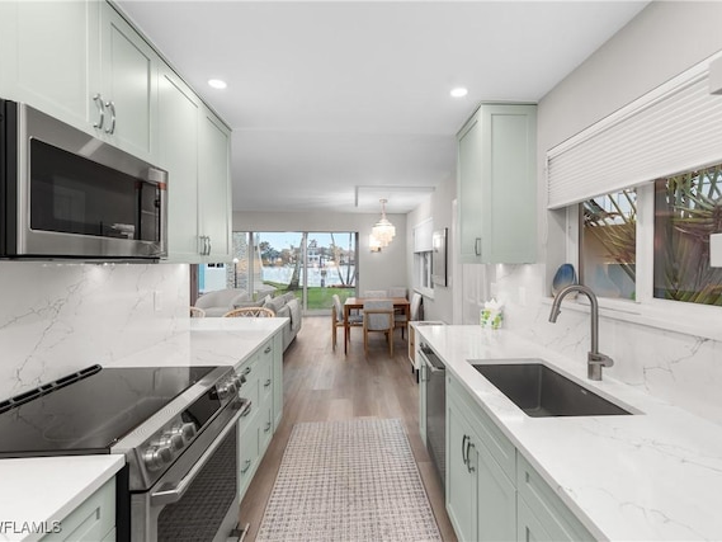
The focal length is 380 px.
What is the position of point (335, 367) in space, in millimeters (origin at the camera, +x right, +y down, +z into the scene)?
(-324, 1277, 5000)

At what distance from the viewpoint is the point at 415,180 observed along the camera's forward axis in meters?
5.13

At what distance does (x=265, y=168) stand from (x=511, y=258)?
3.26 meters

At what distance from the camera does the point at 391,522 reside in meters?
2.06

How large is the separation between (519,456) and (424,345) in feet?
4.70

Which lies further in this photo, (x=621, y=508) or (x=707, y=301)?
(x=707, y=301)

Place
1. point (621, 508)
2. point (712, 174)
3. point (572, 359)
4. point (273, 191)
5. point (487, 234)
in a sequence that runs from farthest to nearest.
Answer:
1. point (273, 191)
2. point (487, 234)
3. point (572, 359)
4. point (712, 174)
5. point (621, 508)

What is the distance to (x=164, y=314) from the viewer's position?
2.47 m

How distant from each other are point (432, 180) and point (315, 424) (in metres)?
3.45

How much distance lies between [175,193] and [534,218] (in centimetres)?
211

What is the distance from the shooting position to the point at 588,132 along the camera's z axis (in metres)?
1.79

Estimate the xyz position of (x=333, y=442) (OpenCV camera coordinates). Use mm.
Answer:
(-212, 1343, 2962)

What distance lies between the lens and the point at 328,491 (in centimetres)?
234

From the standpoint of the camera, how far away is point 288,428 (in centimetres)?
322

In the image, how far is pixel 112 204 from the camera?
1397 mm

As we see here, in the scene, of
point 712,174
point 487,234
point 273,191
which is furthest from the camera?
point 273,191

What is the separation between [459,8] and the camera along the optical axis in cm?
149

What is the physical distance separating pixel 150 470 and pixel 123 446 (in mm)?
101

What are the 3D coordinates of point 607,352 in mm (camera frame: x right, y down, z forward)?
(1113, 366, 1642)

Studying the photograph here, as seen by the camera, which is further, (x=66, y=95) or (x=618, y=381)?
(x=618, y=381)

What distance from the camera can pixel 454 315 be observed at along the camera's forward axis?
4.61 m

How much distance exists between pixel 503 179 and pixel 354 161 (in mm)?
2183
